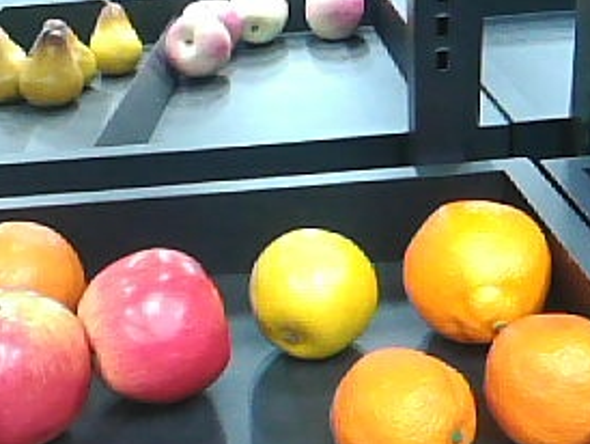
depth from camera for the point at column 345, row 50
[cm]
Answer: 138.5
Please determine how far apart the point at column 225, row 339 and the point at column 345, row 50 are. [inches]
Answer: 31.7
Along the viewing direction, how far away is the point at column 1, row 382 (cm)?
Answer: 57.8
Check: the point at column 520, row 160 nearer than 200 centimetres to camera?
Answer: yep
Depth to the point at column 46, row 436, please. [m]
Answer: 0.601
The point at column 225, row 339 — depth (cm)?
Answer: 63.9
